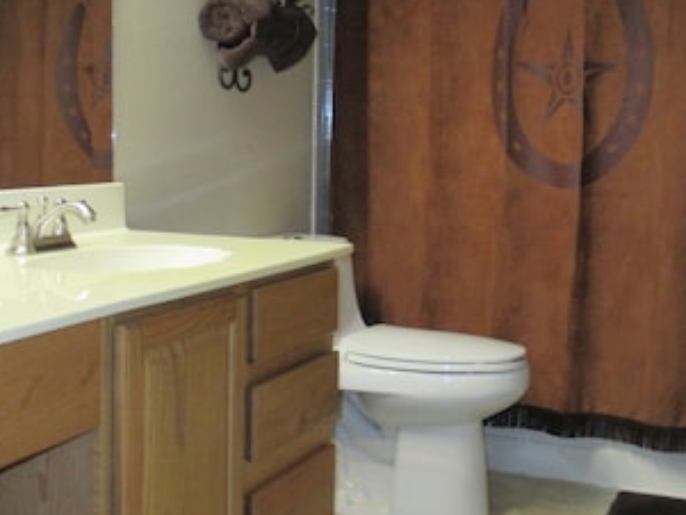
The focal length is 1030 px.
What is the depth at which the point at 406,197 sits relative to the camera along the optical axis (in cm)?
298

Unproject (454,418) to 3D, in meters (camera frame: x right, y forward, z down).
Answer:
(0.28, 2.56, 0.40)

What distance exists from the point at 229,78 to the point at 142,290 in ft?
3.97

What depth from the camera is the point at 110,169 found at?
2.22m

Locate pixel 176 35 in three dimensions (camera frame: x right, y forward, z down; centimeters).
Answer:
(-39, 237, -52)

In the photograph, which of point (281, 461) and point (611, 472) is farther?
point (611, 472)

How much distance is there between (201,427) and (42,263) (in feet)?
1.40

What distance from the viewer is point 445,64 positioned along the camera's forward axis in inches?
114

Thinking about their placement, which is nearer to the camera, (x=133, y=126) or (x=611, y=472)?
(x=133, y=126)

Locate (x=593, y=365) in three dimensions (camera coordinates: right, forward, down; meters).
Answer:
(0.69, 2.84, 0.30)

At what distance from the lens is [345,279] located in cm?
280

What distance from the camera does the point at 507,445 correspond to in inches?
124

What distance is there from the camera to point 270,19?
249 cm

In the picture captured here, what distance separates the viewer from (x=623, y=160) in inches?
109

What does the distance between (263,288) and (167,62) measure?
0.79m

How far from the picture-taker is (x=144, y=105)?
7.49ft

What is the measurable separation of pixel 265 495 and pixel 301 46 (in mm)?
1315

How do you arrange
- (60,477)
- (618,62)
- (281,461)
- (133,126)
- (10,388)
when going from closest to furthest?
1. (10,388)
2. (60,477)
3. (281,461)
4. (133,126)
5. (618,62)

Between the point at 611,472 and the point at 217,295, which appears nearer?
the point at 217,295

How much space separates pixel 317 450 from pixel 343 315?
2.54 ft

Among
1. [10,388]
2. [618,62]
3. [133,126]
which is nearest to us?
[10,388]

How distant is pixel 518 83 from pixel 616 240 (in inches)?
19.9

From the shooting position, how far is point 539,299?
9.36ft
